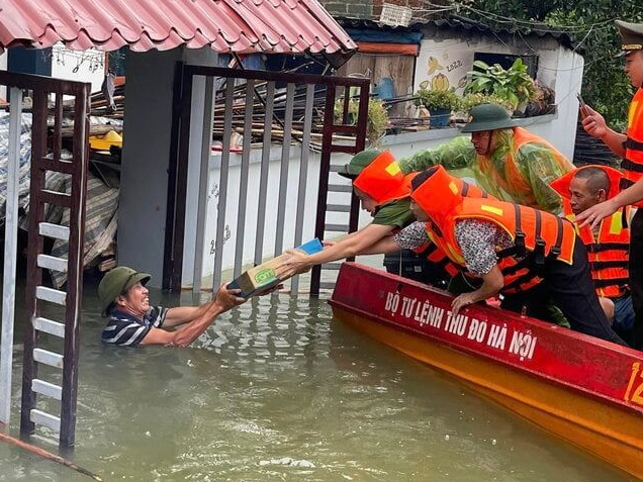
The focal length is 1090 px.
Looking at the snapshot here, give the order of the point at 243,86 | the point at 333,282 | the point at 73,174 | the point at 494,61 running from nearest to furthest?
the point at 73,174, the point at 333,282, the point at 243,86, the point at 494,61

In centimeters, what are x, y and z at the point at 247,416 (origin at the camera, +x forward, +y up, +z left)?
(688, -111, 47)

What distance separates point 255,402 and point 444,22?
37.3 feet

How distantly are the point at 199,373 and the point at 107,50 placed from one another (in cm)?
262

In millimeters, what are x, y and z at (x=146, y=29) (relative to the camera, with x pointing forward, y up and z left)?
(6535, 1268, 1052)

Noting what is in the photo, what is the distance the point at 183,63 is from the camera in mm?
9554

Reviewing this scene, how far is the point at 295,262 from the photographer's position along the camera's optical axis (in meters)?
7.73

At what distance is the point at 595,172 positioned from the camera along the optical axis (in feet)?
24.8

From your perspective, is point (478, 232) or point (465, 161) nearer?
point (478, 232)

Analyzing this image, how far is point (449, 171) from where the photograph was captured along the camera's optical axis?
923 cm

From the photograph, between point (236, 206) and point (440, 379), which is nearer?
point (440, 379)

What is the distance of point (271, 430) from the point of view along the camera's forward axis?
667 cm

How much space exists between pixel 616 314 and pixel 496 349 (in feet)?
3.44

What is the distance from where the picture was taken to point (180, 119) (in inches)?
379

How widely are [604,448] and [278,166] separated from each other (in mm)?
6159

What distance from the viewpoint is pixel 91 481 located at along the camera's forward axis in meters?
5.67

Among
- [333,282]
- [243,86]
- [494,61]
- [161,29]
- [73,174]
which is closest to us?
[73,174]

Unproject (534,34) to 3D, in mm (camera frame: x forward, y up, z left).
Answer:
(18273, 3449, -3558)

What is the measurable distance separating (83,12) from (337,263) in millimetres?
5209

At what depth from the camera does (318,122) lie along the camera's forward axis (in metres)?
12.8

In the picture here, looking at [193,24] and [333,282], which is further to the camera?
[333,282]

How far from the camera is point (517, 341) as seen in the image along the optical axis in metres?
7.14

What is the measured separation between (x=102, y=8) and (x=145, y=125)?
3428 millimetres
